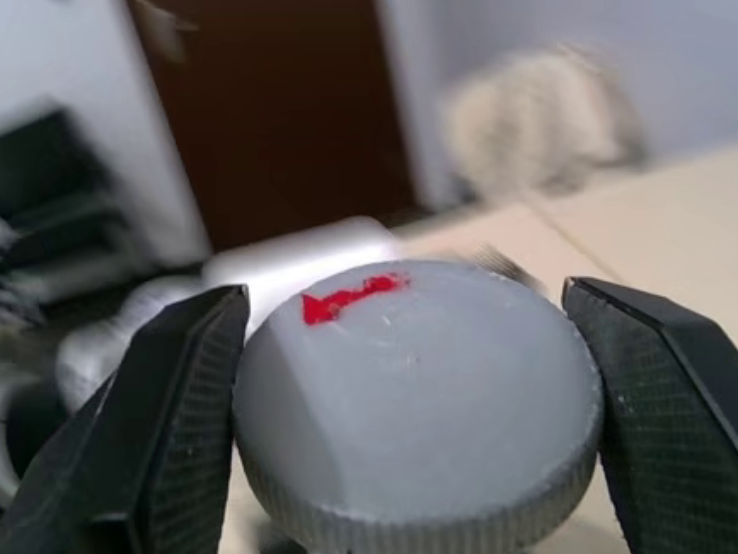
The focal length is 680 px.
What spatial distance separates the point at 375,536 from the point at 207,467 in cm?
2.0

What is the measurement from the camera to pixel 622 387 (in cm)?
8.3

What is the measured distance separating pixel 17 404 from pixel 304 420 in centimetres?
24.5

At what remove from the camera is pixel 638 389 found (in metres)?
0.078

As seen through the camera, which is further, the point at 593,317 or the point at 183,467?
the point at 593,317

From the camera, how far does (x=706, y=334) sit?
0.075 m

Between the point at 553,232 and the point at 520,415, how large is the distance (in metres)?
0.592

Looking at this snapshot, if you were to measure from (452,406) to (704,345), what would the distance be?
0.028 m

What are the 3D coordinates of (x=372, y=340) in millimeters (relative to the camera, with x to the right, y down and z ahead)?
(0, 8, 89)

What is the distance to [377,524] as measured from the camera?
0.070m

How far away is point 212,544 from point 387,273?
0.149 feet

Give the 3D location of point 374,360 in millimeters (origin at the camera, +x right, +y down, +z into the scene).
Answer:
(1, 11, 85)

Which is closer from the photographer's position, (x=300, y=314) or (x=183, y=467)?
(x=183, y=467)

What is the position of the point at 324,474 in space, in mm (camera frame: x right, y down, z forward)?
(-5, 22, 74)

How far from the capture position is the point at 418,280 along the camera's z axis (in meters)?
0.101

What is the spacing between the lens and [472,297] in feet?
0.317

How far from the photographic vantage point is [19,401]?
0.918ft

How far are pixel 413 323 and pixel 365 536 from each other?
0.098 ft

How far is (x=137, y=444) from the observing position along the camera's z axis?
0.061m

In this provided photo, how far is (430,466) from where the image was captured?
7.3 cm
